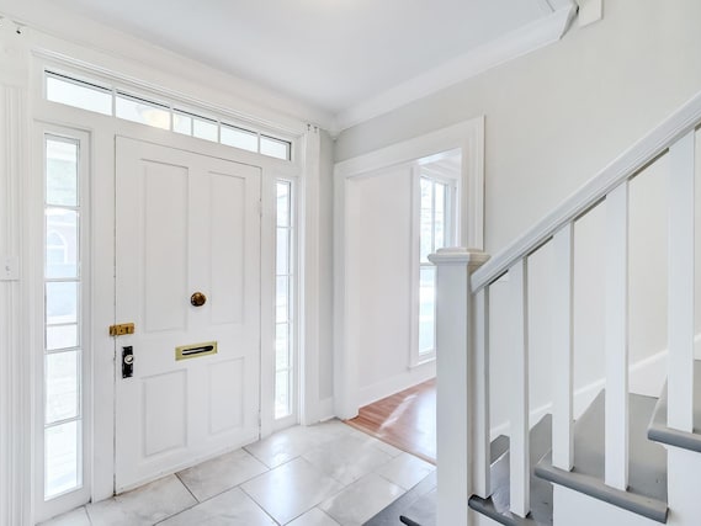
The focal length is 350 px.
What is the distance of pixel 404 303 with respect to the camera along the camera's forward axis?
3.76 m

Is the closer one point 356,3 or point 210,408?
point 356,3

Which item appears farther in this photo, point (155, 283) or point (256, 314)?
point (256, 314)

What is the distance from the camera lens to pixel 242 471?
2175 millimetres

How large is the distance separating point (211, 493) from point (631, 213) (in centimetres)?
260

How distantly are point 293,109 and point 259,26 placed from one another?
33.2 inches

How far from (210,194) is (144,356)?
3.58 ft

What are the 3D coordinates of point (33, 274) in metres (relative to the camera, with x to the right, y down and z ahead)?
(-1.56, 0.05, 1.66)

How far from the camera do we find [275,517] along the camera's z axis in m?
1.78

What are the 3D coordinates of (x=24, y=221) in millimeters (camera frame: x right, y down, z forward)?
(-1573, -202, 1628)

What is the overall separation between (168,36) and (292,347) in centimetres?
222

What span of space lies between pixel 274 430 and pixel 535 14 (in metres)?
3.08

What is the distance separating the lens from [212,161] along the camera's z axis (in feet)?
7.57

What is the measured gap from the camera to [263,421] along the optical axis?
8.45ft

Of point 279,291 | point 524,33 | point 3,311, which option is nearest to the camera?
point 3,311

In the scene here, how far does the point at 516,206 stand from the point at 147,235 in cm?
215

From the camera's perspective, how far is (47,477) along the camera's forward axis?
68.9 inches

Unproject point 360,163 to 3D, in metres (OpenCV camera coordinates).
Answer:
(0.07, -0.80, 2.78)

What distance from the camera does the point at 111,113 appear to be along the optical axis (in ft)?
6.37

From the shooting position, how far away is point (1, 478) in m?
1.57

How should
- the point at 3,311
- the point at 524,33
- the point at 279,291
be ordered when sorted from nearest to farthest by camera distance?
1. the point at 3,311
2. the point at 524,33
3. the point at 279,291

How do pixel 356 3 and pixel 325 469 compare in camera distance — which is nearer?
pixel 356 3

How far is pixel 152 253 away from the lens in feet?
6.77
